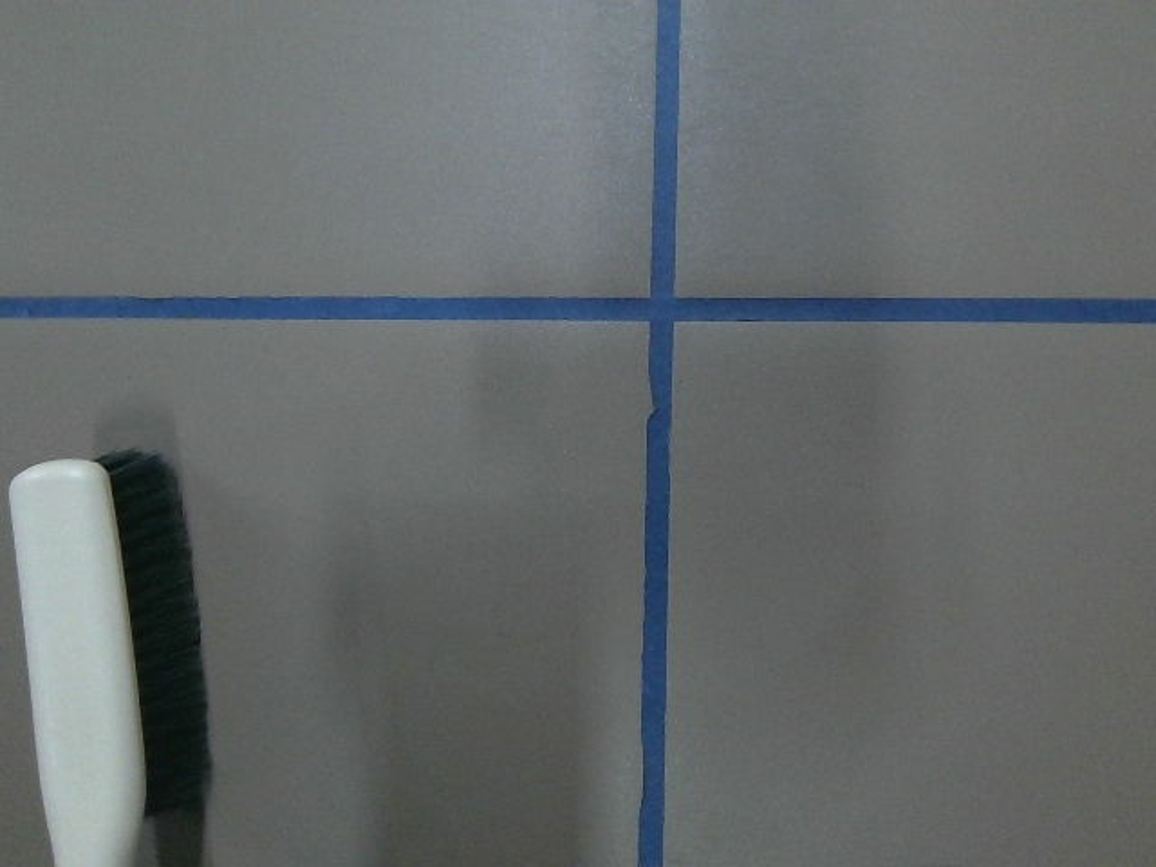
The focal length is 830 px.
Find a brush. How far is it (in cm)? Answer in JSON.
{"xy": [98, 524], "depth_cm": 31.2}
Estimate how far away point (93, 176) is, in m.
0.380
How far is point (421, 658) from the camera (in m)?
0.350
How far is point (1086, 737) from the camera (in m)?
0.324
